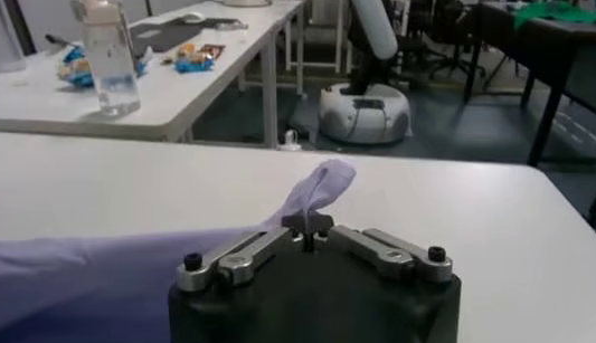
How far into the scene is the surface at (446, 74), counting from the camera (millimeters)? 3617 mm
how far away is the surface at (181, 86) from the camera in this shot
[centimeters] 83.2 cm
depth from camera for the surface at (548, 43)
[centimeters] 177.9 cm
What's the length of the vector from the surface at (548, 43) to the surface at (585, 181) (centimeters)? 79.6 cm
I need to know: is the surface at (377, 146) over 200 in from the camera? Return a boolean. false
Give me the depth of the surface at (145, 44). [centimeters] 113.5 cm
